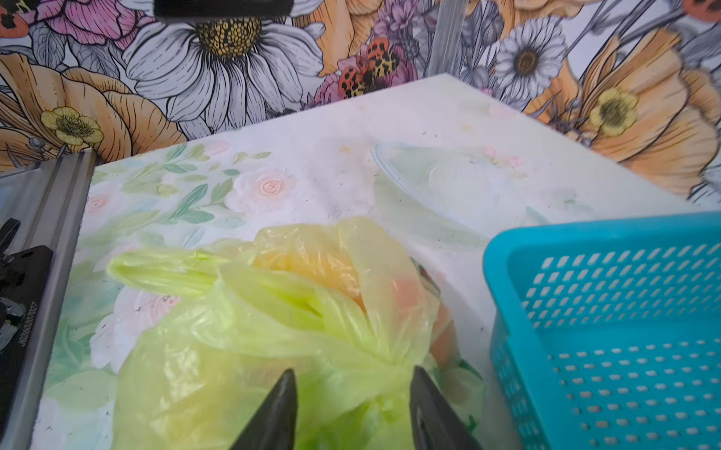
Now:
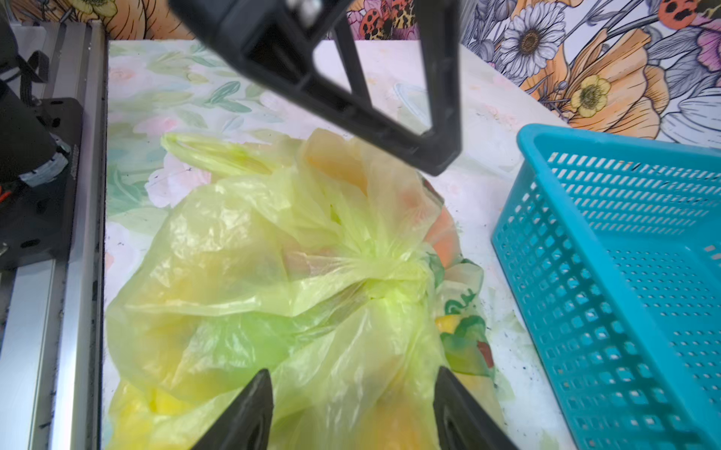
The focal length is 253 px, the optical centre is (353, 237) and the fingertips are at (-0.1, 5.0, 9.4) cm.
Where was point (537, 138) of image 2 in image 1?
[515, 255]
